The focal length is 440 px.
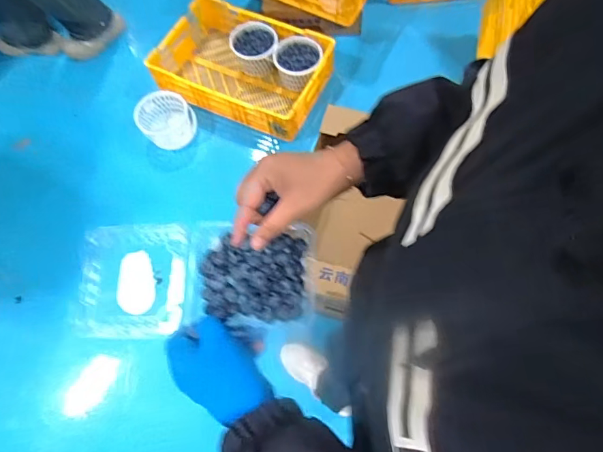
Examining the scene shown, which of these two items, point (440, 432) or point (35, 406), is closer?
point (440, 432)

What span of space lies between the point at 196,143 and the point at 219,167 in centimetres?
12.9

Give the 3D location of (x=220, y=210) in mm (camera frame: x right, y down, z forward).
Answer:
(-346, -66, 1904)

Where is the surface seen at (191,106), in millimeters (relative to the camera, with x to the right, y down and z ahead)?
(-429, -470, 1751)

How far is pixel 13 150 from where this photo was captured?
6.419 feet

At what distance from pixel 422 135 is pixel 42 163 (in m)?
1.90

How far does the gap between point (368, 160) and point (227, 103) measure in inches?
55.05

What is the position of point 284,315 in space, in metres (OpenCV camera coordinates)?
(-0.016, 0.087, 0.424)

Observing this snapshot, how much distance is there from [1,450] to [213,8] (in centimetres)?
188.6

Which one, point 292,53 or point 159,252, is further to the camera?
point 292,53

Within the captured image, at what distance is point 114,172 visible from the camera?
175.4 centimetres

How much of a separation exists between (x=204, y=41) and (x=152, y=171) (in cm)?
69.5

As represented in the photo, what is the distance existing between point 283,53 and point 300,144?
362 mm

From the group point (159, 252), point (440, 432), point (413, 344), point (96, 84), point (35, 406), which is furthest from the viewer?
point (96, 84)

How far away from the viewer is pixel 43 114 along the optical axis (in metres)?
1.88

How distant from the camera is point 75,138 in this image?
1761mm

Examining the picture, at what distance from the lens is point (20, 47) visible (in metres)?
1.95

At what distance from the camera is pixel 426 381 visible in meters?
0.20

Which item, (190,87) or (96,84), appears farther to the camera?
(96,84)

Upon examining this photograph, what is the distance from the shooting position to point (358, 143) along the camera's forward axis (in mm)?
400

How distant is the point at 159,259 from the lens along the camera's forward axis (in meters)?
0.48

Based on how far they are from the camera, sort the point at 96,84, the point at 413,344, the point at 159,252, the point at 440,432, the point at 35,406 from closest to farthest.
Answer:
the point at 440,432
the point at 413,344
the point at 159,252
the point at 35,406
the point at 96,84

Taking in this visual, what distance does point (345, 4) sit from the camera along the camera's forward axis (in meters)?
1.68
